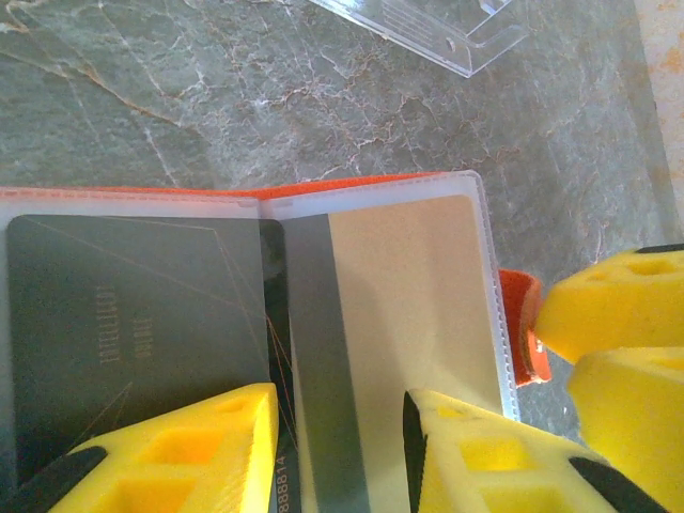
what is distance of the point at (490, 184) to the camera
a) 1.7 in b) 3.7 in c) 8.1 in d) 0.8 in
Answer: c) 8.1 in
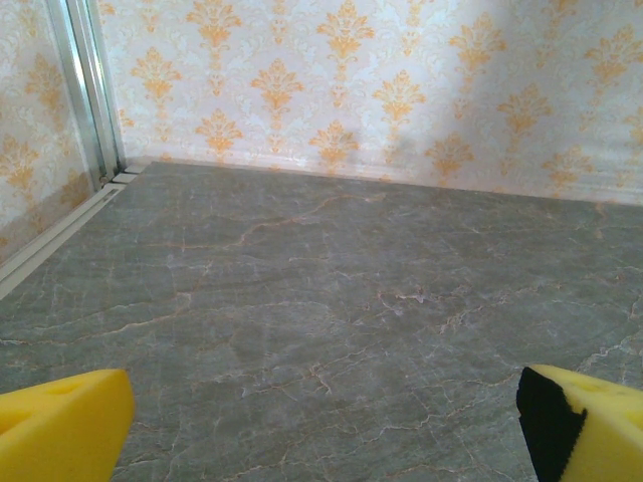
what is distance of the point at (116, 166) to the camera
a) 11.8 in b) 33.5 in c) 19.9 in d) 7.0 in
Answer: c) 19.9 in
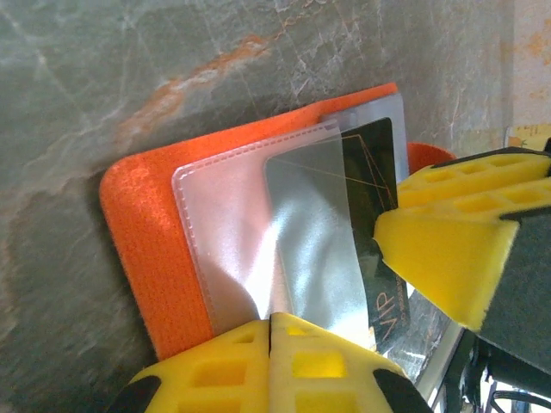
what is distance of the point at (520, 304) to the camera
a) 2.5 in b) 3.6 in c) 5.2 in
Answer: b) 3.6 in
